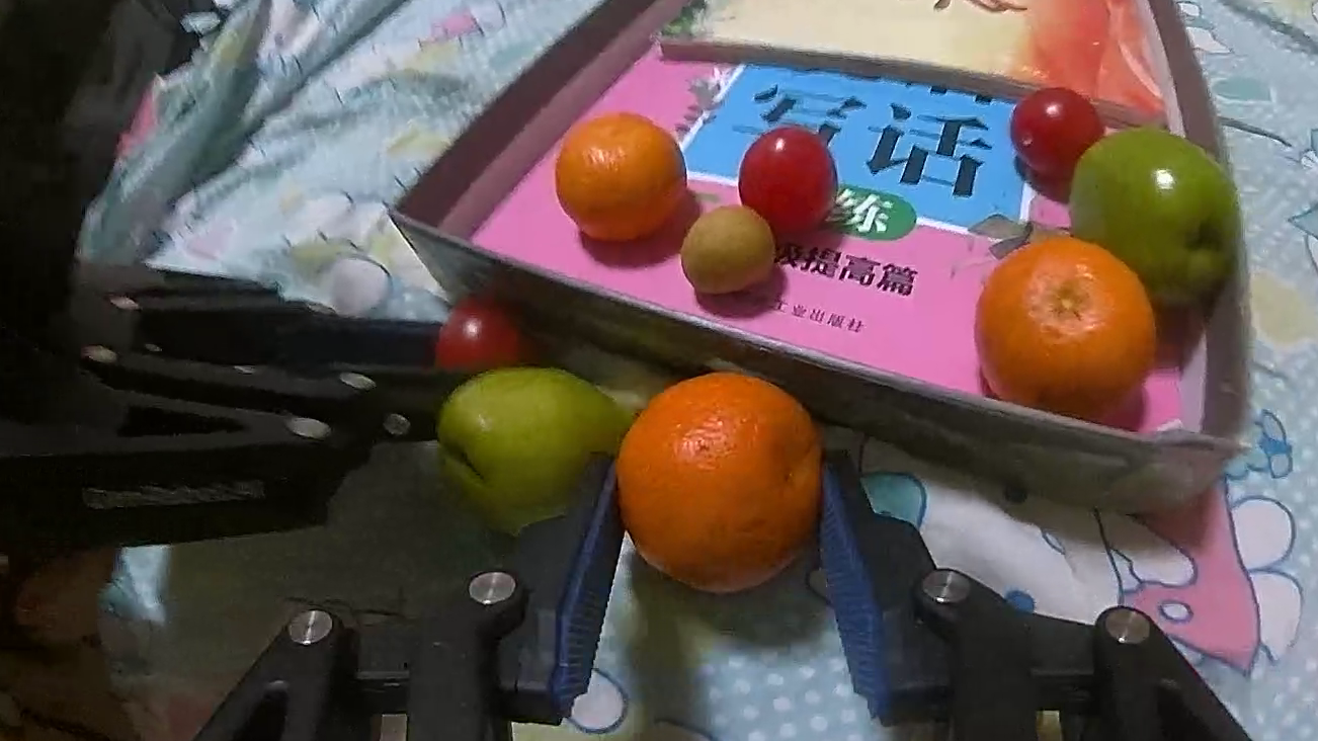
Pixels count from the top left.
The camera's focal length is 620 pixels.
Looking at the image, the bigger orange at (720,460) is positioned relative to the green apple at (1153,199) in this vertical direction: down.
To reach the green fruit at (517,432), the bigger orange at (720,460) would have to move horizontally in the image, toward the left.
Since the bigger orange at (720,460) won't move, the green apple must go to the left in the image to meet it.
The way the green fruit at (517,432) must go, vertically in the frame, to land at the green apple is up.
